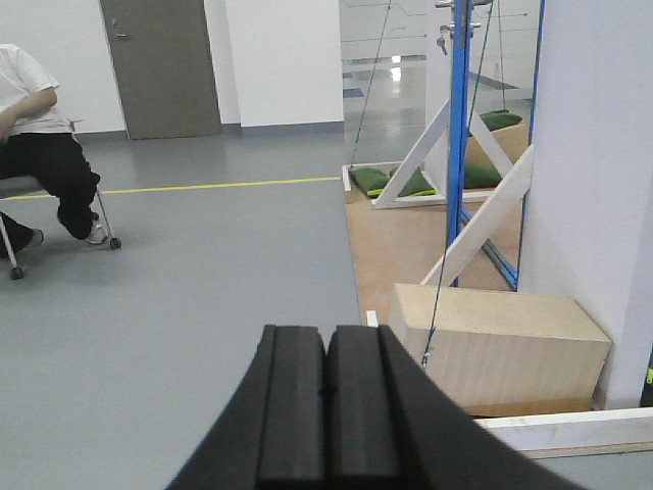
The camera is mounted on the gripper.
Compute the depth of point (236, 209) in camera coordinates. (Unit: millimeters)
3044 millimeters

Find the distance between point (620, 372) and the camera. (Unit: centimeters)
123 centimeters

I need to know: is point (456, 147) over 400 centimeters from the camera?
No

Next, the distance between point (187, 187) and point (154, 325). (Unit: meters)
1.80 meters

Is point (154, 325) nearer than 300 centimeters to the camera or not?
Yes

